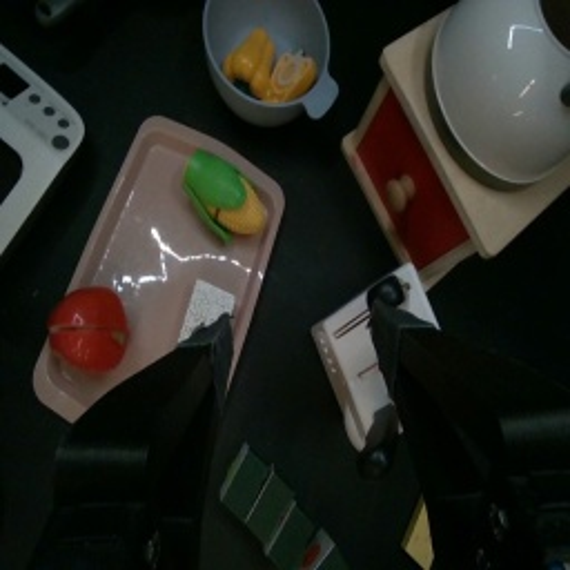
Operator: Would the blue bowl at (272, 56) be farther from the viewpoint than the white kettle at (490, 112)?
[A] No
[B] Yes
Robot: B
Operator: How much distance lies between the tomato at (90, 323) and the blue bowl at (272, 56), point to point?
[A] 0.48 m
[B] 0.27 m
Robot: B
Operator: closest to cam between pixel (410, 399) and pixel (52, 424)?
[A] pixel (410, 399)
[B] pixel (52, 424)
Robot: A
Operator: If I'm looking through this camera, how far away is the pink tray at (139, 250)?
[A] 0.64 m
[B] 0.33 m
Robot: B
